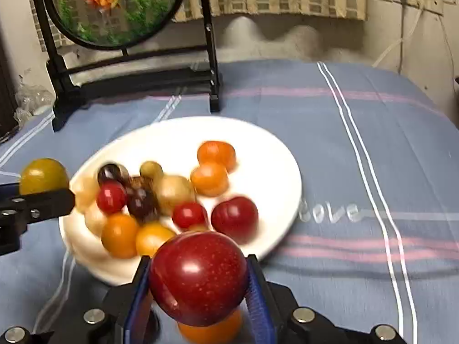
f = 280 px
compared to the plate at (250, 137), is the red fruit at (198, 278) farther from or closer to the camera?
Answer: closer
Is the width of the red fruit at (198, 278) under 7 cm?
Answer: yes
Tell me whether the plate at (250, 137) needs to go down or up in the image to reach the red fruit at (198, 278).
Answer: down
